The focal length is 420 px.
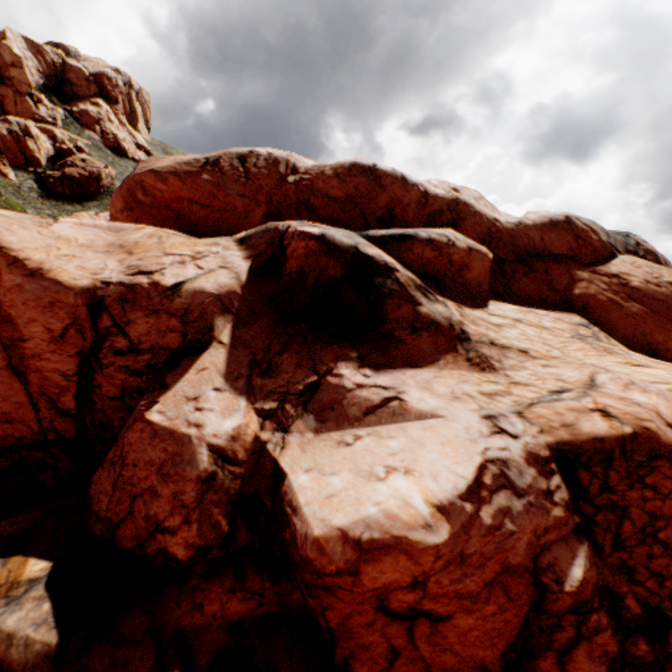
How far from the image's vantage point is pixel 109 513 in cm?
1172

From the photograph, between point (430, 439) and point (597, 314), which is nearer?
point (430, 439)

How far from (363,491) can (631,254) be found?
2662cm

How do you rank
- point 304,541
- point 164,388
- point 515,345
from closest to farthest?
point 304,541
point 164,388
point 515,345

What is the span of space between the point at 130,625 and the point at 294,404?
23.2 feet

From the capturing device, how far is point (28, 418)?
1483 cm

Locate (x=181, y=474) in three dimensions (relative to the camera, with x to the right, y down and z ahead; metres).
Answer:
(-4.15, 3.71, 11.07)

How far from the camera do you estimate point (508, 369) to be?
15.8 meters

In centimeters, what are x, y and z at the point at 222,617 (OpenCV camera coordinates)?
(-288, 709, 1047)

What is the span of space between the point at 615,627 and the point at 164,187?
25.1 metres

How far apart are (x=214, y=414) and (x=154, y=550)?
3815 millimetres

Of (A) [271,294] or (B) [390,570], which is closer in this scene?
(B) [390,570]

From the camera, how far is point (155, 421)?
11.8 metres

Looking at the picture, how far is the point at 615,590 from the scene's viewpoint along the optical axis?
10.4 metres

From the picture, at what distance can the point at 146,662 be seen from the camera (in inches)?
365

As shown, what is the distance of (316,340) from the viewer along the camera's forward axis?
16.0 meters

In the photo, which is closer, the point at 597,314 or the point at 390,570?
the point at 390,570

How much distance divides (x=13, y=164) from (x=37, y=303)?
5159 cm

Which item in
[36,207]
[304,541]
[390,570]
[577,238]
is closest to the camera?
[390,570]

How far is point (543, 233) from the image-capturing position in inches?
1009

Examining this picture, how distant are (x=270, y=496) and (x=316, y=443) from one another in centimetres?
213

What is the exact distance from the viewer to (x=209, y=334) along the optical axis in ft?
48.7

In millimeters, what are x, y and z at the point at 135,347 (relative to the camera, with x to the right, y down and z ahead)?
(-7193, 413, 14673)
